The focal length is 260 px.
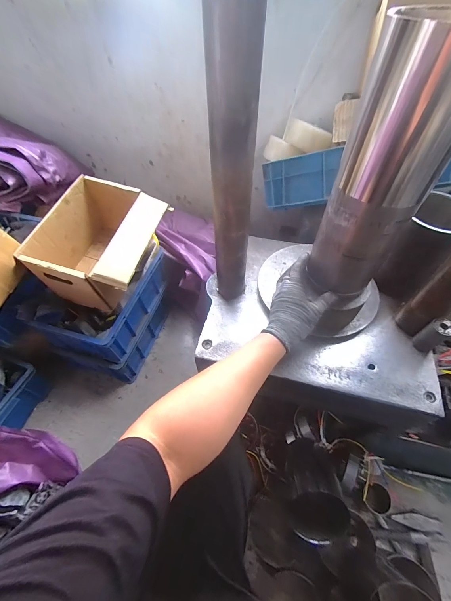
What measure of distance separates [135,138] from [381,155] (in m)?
0.949

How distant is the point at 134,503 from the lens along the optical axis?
25.2 cm

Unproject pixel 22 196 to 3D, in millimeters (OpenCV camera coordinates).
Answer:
(-681, -350, 874)

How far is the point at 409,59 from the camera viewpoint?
0.835 feet

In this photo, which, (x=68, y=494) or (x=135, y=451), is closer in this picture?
(x=68, y=494)

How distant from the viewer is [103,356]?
31.83 inches

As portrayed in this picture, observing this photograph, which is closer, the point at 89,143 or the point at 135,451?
the point at 135,451

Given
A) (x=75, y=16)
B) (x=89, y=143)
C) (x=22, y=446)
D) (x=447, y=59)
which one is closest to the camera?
(x=447, y=59)

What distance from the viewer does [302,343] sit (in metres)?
0.521

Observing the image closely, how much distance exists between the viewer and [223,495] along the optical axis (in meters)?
0.396

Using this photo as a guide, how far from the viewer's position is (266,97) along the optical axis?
791 mm

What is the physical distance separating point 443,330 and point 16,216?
1.243m

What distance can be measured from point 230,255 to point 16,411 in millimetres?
852

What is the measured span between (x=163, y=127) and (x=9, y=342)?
2.826 ft

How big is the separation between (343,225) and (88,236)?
2.566ft

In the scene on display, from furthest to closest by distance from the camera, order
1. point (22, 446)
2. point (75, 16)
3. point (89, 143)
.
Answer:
point (89, 143) > point (75, 16) > point (22, 446)

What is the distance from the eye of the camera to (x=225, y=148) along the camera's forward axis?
1.145 feet

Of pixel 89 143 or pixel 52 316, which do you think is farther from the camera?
pixel 89 143

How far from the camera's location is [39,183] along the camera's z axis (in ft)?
2.825

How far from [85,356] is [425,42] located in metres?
0.993

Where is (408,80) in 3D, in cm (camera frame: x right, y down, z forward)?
(18.6, -22.3, 26.4)

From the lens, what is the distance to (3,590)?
16.3 centimetres

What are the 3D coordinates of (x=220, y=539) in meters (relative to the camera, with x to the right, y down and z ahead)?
(-0.008, 0.342, 0.373)
